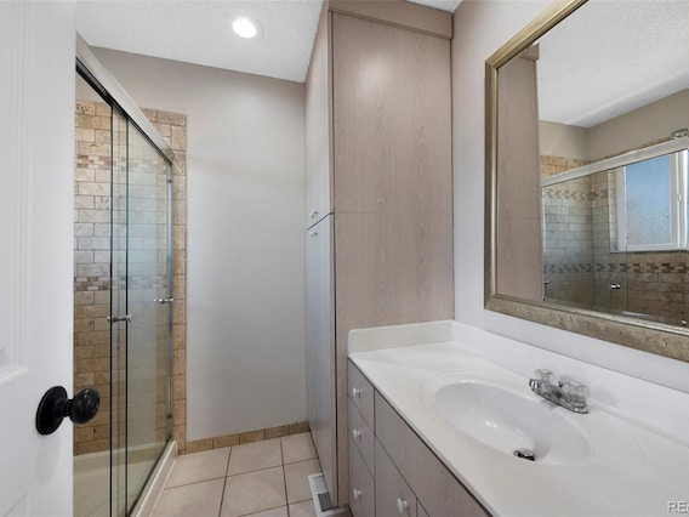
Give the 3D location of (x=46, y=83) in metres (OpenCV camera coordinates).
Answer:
(-0.49, -0.29, 0.52)

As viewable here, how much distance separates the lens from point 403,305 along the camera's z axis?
1392 mm

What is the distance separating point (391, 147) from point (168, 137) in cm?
144

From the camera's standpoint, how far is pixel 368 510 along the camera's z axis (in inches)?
42.7

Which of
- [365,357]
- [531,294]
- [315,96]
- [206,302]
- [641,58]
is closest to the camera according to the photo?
[641,58]

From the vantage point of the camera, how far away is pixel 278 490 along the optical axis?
159 centimetres

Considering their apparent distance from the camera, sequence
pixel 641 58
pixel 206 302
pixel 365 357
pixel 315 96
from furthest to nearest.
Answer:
pixel 206 302
pixel 315 96
pixel 365 357
pixel 641 58

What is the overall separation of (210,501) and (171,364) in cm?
79

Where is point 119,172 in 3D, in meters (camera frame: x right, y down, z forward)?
(-1.04, -0.40, 1.44)

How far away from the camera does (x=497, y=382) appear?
3.28 feet

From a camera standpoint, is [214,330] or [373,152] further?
[214,330]

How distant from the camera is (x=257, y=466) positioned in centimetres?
178

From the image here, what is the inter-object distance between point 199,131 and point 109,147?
687 millimetres

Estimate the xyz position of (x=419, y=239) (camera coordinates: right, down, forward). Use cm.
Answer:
(36, -9, 141)

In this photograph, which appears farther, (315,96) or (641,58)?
(315,96)

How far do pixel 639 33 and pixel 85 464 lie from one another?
226 centimetres

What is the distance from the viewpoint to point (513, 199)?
1125mm

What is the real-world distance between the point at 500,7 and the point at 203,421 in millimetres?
2647

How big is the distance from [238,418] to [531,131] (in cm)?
224

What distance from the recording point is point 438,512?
0.67 metres

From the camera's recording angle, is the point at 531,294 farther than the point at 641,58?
Yes

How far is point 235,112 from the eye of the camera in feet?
6.59

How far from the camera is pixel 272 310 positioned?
2.05 m
